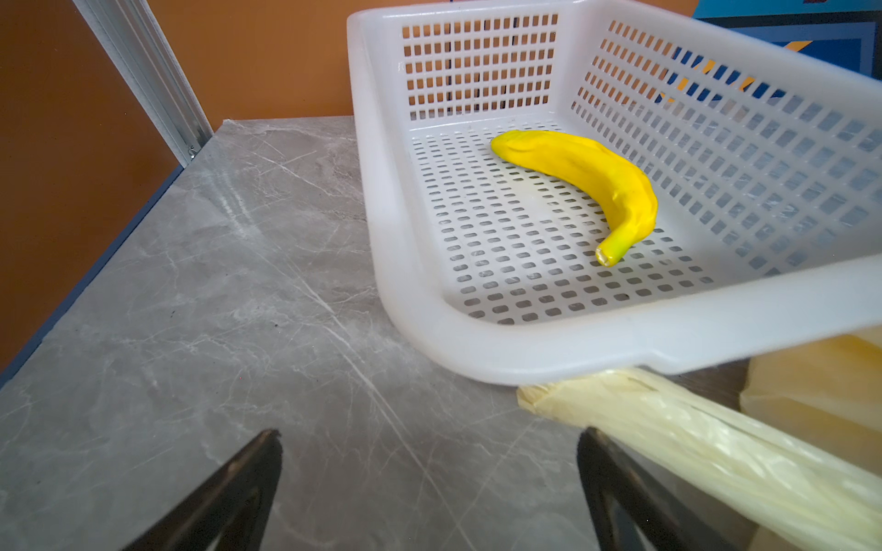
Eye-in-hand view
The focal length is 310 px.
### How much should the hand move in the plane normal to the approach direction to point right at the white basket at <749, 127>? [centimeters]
right: 20.5 cm, up: 7.5 cm

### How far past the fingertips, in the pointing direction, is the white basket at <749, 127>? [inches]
6.1 in

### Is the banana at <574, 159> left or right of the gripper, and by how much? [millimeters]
right: 119 mm

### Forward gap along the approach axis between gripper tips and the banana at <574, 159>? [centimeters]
20.7 cm

